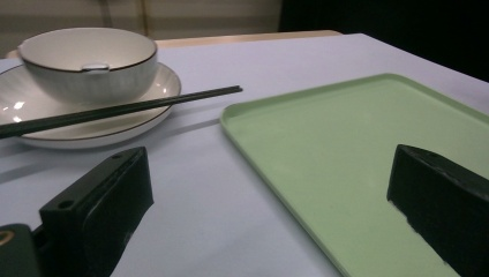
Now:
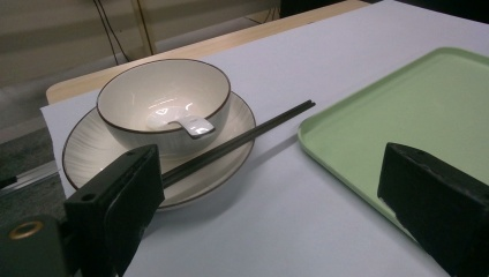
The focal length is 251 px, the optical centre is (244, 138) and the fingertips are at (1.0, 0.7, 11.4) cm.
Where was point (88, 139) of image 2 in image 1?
[15, 83]
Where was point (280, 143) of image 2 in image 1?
[204, 122]
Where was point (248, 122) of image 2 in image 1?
[173, 93]
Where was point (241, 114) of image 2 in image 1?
[168, 84]
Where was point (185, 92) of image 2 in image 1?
[112, 54]
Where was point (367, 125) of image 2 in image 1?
[293, 121]
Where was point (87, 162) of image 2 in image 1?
[4, 101]
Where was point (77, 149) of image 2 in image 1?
[3, 89]
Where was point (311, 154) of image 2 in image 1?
[229, 134]
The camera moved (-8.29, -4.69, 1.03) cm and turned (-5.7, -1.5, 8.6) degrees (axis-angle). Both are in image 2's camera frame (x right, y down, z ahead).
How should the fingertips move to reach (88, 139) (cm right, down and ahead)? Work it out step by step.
Same point in image 1: (15, 83)
Lens distortion: small
Without the rotation = (15, 83) rotated by (5.7, 1.5, -8.6) degrees = (15, 93)
Disparity in x = 15 - 88 = -73 px
Pixels from centre = 15 - 244 = -229 px
Depth = (focal length · move right - pixels from centre · move ahead) / disparity = (251 · (-8.29) - (-229) · 1.03) / (-73) = (-2080.79 - (-235.87)) / (-73) = -1844.92 / (-73) = 25.3 cm
Right of the camera ≈ -15.9 cm
Down from the camera ≈ 0.0 cm
From the fingertips = (right, down, depth) - fingertips = (-15.9, 0.0, 25.3) - (1.0, 0.7, 11.4) = (-16.9, -0.7, 13.9) cm
If I closed now, would that point be between the fingertips? no
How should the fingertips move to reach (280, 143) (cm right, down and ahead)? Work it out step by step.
Same point in image 1: (204, 122)
Lens distortion: small
Without the rotation = (204, 122) rotated by (5.7, 1.5, -8.6) degrees = (206, 103)
Disparity in x = 206 - 280 = -74 px
Pixels from centre = 206 - 244 = -38 px
Depth = (focal length · move right - pixels from centre · move ahead) / disparity = (251 · (-8.29) - (-38) · 1.03) / (-74) = (-2080.79 - (-39.14)) / (-74) = -2041.65 / (-74) = 27.6 cm
Right of the camera = (x - centre x) · depth / focal length = (280 - 244) · 27.6 / 251 = 4.0 cm
Down from the camera = (y - centre y) · depth / focal length = (143 - 138) · 27.6 / 251 = 0.5 cm
From the fingertips = (right, down, depth) - fingertips = (4.0, 0.5, 27.6) - (1.0, 0.7, 11.4) = (3.0, -0.2, 16.2) cm
If I closed now, would that point be between the fingertips? no
